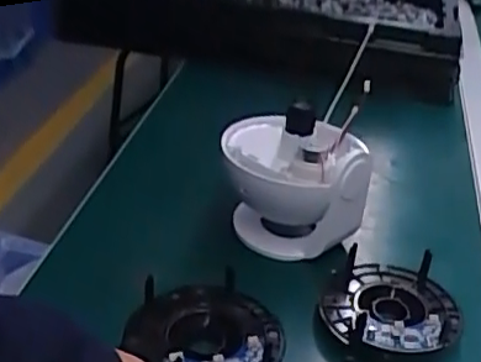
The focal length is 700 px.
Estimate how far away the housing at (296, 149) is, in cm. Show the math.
Endpoints: (373, 23), (255, 252)
Real span ≈ 21.5 cm
Apparent span = √((373 - 255)² + (252 - 23)²) = 258 px
Depth = focal length × real span / apparent span = 700 × 21.5 / 258 = 58.3 cm
